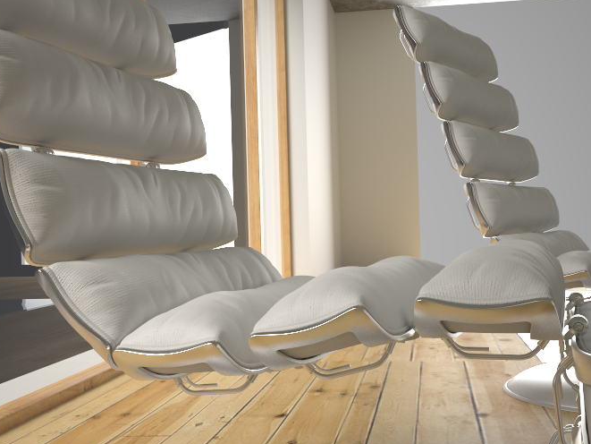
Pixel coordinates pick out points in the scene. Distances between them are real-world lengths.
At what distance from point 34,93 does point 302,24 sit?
4691mm

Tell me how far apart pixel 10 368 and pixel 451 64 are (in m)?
1.35

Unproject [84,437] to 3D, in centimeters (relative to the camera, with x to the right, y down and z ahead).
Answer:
(-44, 45, 165)

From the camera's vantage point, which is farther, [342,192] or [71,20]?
[342,192]

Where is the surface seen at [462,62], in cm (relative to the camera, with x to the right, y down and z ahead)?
(46, -44, 217)

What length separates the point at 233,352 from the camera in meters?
0.81

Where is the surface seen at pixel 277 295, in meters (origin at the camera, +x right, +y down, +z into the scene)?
(-0.02, 0.09, 1.01)

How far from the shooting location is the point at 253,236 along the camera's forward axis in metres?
4.36

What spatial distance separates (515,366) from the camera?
2306mm

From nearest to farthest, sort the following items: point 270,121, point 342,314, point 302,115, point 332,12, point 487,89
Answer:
point 342,314, point 487,89, point 270,121, point 302,115, point 332,12

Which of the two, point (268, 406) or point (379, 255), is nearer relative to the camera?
point (268, 406)

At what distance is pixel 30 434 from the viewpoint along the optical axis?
168 centimetres

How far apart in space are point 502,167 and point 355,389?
693 millimetres

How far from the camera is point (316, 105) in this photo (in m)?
6.03

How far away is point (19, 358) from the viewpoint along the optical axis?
183cm

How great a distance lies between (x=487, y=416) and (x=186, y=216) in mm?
914

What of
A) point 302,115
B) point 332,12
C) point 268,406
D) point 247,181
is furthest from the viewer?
point 332,12

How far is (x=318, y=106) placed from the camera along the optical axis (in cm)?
613

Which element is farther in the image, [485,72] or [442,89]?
[485,72]

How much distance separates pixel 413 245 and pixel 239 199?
3.65 meters

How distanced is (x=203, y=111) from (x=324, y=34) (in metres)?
3.43

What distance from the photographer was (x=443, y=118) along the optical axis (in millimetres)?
2002

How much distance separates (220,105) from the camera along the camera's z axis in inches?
146
